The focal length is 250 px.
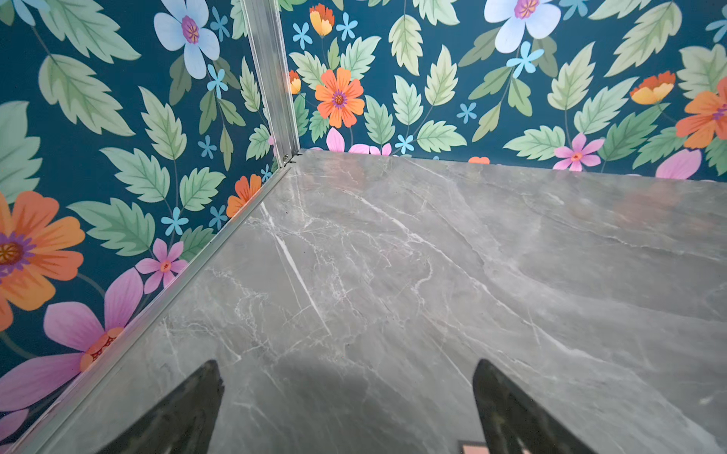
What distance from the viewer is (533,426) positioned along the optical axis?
0.06 metres

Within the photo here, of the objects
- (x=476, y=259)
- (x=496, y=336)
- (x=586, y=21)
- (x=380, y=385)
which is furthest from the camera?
(x=586, y=21)

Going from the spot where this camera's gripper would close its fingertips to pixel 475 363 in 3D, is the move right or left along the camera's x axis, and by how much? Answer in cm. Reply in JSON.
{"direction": "right", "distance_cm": 8.8}

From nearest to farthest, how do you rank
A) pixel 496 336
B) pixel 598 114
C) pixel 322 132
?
pixel 496 336
pixel 598 114
pixel 322 132

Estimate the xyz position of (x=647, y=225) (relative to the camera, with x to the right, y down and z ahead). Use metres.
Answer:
(0.324, -0.003, 0.277)

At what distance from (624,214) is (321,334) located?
364 mm

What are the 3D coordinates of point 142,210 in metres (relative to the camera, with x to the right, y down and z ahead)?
(-0.224, -0.018, 0.272)

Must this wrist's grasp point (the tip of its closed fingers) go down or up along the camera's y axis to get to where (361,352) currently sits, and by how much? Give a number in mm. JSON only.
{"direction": "down", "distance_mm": 36}

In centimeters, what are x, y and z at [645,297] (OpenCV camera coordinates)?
(24.9, 5.4, 21.4)

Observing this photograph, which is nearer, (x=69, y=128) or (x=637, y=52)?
(x=69, y=128)

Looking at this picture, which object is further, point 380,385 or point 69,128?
point 69,128

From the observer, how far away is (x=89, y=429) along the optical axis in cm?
16.4

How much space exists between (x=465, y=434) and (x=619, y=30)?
0.44m

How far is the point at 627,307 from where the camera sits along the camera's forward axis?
20.8cm

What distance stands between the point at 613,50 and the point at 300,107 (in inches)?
17.33

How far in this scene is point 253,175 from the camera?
0.44 m

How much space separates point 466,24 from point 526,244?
10.90 inches

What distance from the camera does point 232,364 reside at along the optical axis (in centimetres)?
19.0

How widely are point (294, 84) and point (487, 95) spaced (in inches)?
12.21

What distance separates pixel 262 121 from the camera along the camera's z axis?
448mm

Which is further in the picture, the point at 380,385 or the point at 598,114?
the point at 598,114

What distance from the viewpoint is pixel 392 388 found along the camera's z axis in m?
0.17

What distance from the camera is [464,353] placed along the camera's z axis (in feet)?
0.61

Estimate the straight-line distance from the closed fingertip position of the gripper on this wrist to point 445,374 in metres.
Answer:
0.11

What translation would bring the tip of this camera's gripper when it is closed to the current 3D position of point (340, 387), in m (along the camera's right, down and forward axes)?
(-0.008, 0.052, 0.079)

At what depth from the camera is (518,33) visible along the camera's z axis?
324 millimetres

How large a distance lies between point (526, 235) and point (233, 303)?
0.31 meters
